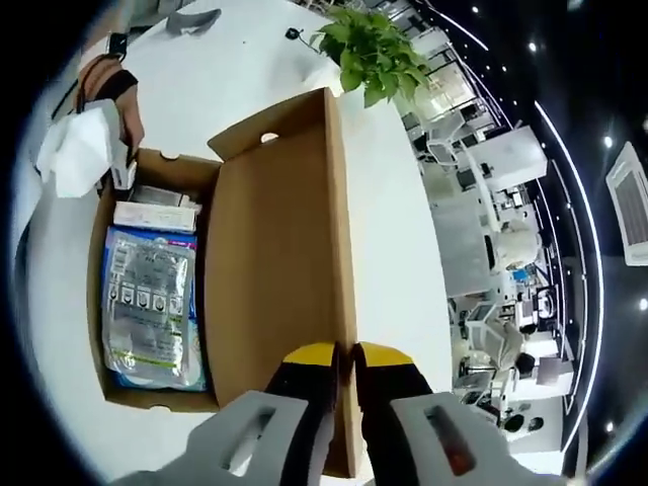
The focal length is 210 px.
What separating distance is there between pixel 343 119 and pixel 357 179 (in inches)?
8.48

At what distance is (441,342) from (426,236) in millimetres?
394

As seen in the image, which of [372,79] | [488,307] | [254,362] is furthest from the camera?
[488,307]

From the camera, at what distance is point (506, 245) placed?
156.8cm

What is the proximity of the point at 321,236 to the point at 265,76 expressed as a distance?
544 mm

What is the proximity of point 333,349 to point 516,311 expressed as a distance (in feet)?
9.713

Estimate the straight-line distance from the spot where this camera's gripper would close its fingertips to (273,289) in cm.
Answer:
7.0

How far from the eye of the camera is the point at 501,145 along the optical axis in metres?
3.204

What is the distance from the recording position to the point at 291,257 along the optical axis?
156mm

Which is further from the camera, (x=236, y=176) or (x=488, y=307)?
(x=488, y=307)

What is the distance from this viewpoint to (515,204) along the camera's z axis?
10.539 feet

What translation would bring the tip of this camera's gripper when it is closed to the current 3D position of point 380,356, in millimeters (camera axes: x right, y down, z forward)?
(9, -4, -38)

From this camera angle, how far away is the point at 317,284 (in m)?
0.146

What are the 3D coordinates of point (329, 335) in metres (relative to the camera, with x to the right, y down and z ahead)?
(-0.005, 0.059, 0.135)

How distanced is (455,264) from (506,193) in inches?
120.89

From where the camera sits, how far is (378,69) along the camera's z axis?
1.220ft

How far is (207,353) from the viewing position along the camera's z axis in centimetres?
19.4

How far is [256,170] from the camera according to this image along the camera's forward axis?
0.626 feet

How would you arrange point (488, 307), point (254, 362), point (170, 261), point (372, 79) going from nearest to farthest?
point (254, 362) < point (170, 261) < point (372, 79) < point (488, 307)

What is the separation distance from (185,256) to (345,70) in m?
0.527

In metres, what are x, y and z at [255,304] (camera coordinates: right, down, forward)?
(-0.066, 0.046, 0.159)

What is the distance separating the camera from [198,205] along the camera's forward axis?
25.1 centimetres

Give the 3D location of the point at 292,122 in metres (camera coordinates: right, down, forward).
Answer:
(-0.045, -0.123, 0.181)

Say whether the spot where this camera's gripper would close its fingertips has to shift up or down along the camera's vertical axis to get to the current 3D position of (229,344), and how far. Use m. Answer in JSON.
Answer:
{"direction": "down", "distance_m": 0.033}

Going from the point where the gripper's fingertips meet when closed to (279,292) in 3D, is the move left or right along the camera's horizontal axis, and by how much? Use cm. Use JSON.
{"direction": "left", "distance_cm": 5.4}

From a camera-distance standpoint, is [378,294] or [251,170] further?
[378,294]
